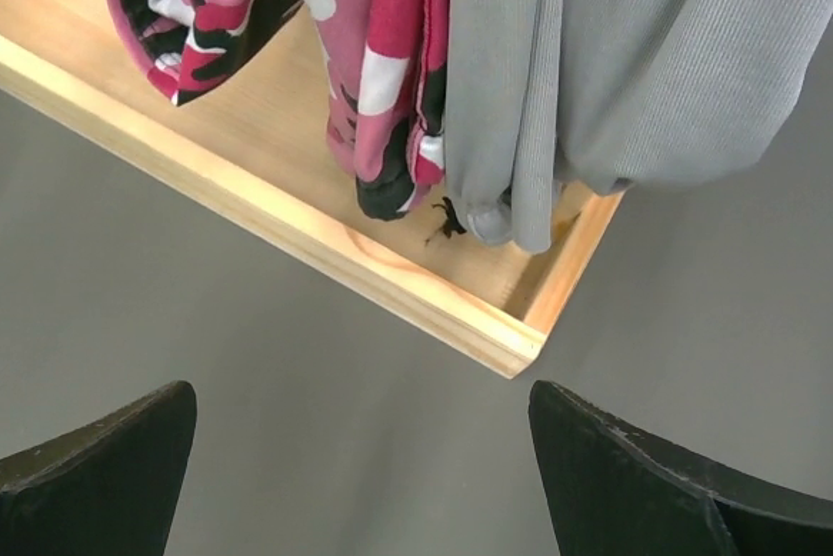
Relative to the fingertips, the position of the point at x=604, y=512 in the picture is lower.
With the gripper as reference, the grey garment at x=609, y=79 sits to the right.
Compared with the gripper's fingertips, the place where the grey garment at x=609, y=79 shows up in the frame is higher.
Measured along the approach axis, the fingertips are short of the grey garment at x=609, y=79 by 7.1 centimetres.
